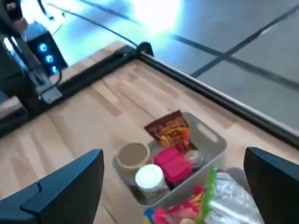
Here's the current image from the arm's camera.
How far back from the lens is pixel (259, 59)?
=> It's roughly 2.139 meters from the lens.
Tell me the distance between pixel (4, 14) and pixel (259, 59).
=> 2.092 meters or so.
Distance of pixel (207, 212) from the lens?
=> About 0.331 meters.
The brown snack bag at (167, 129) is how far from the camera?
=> Its depth is about 0.492 meters.
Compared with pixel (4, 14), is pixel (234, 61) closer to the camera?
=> No.
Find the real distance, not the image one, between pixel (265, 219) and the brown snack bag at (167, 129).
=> My estimate is 0.402 meters.
